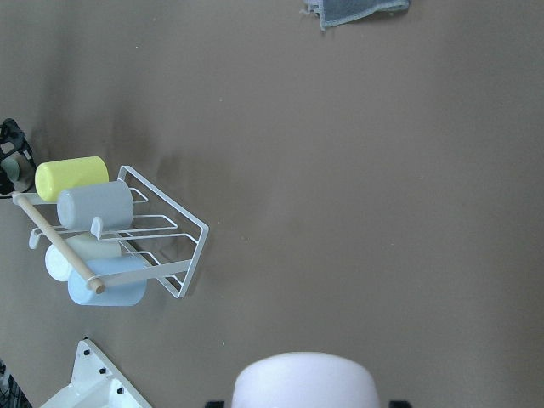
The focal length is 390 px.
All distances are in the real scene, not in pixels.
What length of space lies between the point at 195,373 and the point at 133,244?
25.0cm

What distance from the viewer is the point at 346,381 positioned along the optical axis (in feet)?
0.534

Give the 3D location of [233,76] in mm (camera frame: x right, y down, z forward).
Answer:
(-57, -179, 560)

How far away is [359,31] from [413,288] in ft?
0.967

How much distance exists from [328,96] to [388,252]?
0.649 ft

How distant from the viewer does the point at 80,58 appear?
0.792 metres

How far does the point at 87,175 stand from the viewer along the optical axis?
23.06 inches

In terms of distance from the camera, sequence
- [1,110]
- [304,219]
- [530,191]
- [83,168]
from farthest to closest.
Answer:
[1,110]
[83,168]
[304,219]
[530,191]

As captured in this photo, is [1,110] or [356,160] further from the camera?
[1,110]

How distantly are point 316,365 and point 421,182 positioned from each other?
30.0cm

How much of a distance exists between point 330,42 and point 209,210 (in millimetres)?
290

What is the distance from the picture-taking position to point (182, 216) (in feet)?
2.071

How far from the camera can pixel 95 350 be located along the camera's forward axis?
2.550 feet

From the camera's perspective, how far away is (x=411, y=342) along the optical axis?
42.7 cm

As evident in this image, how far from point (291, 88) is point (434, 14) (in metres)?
0.182

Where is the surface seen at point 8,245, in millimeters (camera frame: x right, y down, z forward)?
(-693, 111, 1025)

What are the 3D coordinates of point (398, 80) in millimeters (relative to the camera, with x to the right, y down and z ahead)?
(135, -132, 425)

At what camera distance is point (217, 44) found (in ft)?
1.890

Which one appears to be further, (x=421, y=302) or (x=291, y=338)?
(x=291, y=338)

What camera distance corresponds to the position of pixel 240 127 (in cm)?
55.5

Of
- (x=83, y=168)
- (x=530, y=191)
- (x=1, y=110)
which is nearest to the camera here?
(x=530, y=191)

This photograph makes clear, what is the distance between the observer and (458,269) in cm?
39.7

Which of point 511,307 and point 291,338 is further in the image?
point 291,338
